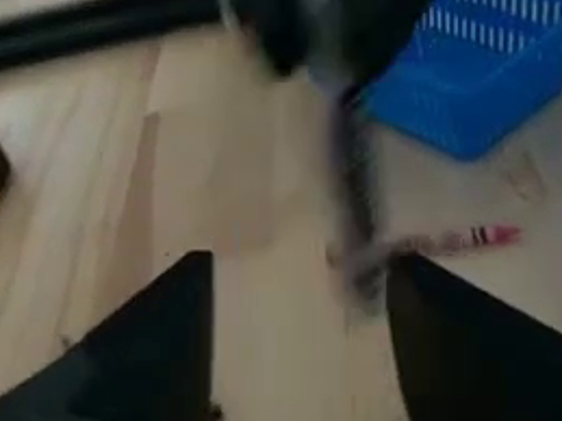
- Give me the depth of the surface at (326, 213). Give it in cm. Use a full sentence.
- Looking through the camera, the surface at (326, 213) is about 38 cm away.
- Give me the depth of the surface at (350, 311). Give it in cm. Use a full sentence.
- Looking through the camera, the surface at (350, 311) is about 33 cm away.
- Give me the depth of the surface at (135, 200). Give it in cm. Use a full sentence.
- Looking through the camera, the surface at (135, 200) is about 42 cm away.
